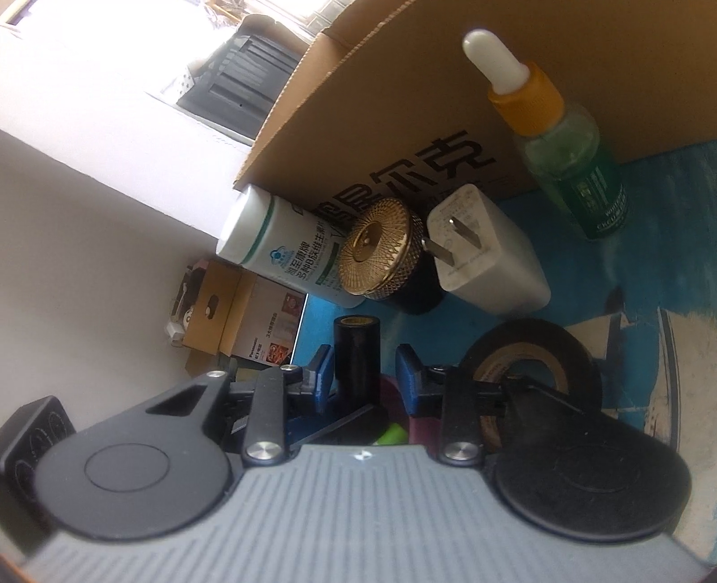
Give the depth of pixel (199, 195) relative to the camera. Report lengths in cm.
~83.8 centimetres.

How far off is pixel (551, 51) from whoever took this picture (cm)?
~8.4 centimetres.

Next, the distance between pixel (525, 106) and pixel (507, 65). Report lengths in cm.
~1.4 centimetres.

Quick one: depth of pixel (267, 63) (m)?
~1.037 metres.

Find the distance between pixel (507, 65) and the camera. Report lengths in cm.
~7.8 centimetres.

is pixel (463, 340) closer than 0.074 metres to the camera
No.

